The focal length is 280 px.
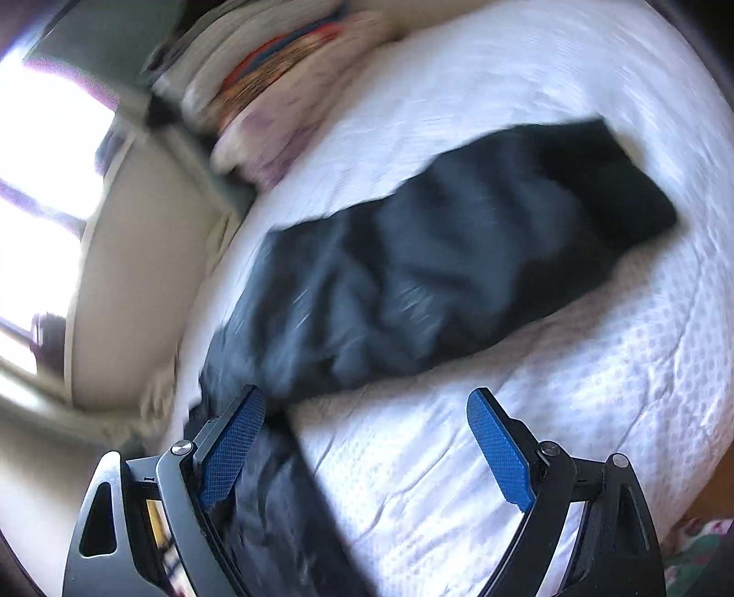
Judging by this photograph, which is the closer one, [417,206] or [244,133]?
[417,206]

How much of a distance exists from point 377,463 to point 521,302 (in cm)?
13.3

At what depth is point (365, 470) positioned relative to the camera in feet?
0.57

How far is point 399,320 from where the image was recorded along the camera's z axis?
5.77 inches

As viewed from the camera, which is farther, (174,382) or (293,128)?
(174,382)

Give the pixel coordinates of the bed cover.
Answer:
(604,390)

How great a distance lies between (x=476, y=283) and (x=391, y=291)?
0.05 meters

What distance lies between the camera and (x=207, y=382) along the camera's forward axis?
0.44 m

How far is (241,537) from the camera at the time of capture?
0.747 ft

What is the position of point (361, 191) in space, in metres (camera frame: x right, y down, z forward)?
(-0.001, -0.136, 0.293)

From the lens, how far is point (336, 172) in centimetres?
36.3

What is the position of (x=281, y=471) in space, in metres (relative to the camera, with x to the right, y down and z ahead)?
(-0.069, 0.135, 0.209)

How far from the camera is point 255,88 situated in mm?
438

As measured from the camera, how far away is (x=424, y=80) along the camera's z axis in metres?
0.28

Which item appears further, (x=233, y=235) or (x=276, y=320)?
(x=233, y=235)

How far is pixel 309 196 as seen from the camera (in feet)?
1.33

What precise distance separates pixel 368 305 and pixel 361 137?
30.8 cm

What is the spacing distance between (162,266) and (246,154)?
62.5cm
